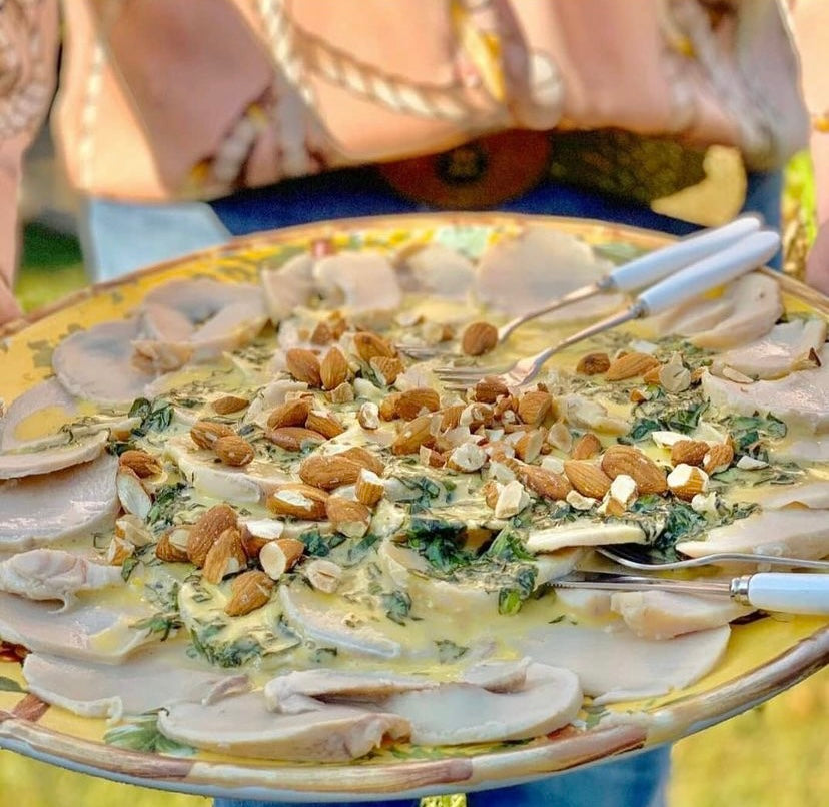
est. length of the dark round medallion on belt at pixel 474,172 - 0.072 m
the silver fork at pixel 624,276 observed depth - 0.715 m
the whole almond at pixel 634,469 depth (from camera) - 0.588 m
